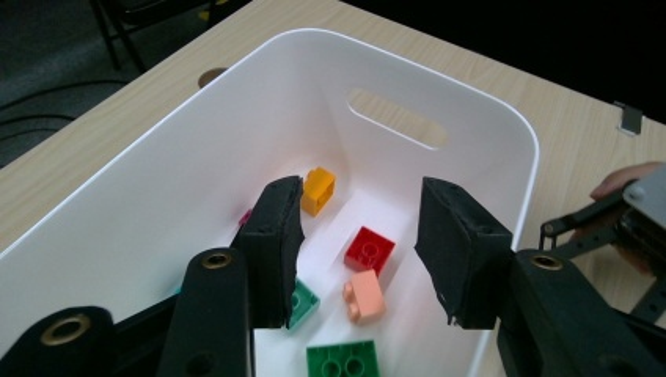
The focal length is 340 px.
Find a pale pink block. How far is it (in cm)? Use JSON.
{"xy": [363, 296], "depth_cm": 24.9}
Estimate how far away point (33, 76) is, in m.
1.348
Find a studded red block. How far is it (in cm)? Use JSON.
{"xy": [371, 250], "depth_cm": 28.1}
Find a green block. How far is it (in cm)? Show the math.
Pixel: (341, 360)
Opposite edges: (307, 358), (376, 358)
Apparent span = 376 - 307 = 69 px
Actual span ≈ 4.7 cm
Depth = focal length × actual span / apparent span = 340 × 4.7 / 69 = 23.2 cm
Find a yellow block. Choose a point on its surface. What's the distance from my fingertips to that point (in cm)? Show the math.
Where the fingertips would meet: at (361, 211), depth ≈ 11.4 cm
Yellow block: at (318, 190), depth ≈ 29.7 cm
Forward = object depth - fingertip depth = 29.7 - 11.4 = 18.3 cm
Right of the fingertips ≈ -2.2 cm
Down from the fingertips ≈ -0.6 cm
Distance = √(forward² + right² + down²) = √(18.3² + (-2.2)² + (-0.6)²) = 18.4 cm
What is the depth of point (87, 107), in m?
1.275
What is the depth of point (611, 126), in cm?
41.4
